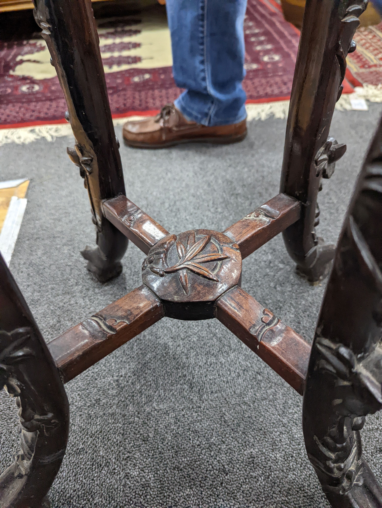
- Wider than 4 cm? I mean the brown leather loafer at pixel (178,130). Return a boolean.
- True
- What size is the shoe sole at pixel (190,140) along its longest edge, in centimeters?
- 28.2 cm
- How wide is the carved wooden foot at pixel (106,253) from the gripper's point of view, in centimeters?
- 6.1 cm
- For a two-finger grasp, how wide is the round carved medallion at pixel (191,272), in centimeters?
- 11.2 cm
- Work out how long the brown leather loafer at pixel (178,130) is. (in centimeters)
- 28.1 cm
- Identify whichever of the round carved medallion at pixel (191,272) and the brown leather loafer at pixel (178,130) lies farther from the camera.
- The brown leather loafer
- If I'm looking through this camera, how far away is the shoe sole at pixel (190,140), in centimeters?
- 129.2 cm
